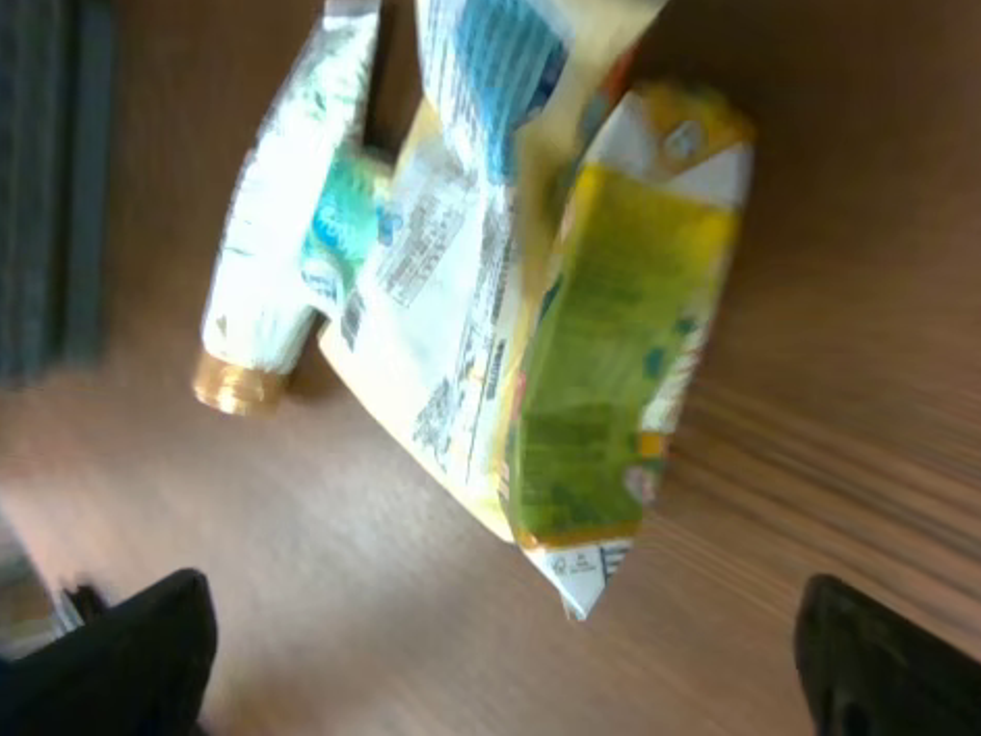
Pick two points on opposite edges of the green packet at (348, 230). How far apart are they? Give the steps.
Real span: about 7.8 cm
Endpoints: (320, 310), (375, 158)
Apparent span = sqrt((375 - 320)^2 + (310 - 158)^2) = 162 px
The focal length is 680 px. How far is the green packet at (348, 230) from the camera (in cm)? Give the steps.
Depth = focal length * real span / apparent span = 680 * 7.8 / 162 = 32.7 cm
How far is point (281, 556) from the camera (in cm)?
39.6
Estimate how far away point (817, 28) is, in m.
0.209
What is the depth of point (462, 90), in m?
0.203
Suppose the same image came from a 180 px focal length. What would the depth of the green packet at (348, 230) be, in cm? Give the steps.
Depth = focal length * real span / apparent span = 180 * 7.8 / 162 = 8.7 cm
